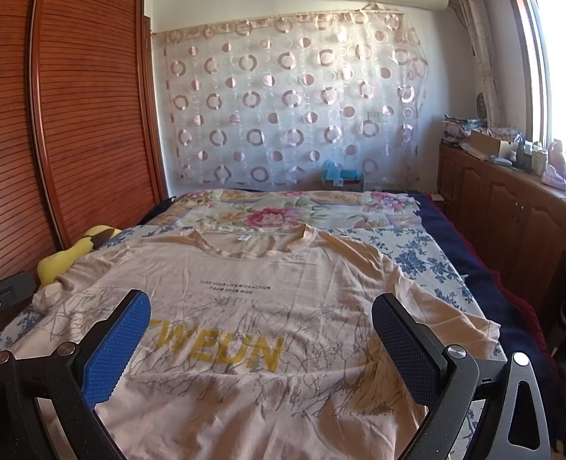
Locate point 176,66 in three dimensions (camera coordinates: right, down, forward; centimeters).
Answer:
(-89.5, -140.5, 186.4)

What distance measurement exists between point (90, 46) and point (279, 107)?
1503mm

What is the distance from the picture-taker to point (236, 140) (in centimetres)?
211.9

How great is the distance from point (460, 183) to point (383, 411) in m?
1.983

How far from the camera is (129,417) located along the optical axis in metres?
0.170

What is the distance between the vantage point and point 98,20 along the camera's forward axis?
686 mm

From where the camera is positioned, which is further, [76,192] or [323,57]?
[323,57]

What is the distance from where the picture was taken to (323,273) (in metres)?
0.388

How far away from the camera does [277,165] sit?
2.176 metres

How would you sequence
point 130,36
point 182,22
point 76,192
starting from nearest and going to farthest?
point 76,192 < point 130,36 < point 182,22

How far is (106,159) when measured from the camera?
0.963 m

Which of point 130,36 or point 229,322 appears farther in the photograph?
point 130,36

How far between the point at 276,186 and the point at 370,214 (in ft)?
3.728

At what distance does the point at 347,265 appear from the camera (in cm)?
40.0

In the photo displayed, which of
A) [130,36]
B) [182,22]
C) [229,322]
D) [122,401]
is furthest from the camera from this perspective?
[182,22]

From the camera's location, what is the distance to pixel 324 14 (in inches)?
62.78

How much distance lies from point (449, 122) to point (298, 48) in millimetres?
1336

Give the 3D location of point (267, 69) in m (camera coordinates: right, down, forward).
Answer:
(-0.099, -1.261, 1.845)

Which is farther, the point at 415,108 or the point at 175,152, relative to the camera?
the point at 175,152

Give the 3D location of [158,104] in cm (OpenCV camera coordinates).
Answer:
(-110.2, -112.0, 202.0)

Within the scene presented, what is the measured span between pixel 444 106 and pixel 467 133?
430mm

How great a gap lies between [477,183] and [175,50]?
8.389ft

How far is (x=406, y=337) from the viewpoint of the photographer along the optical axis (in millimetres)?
79
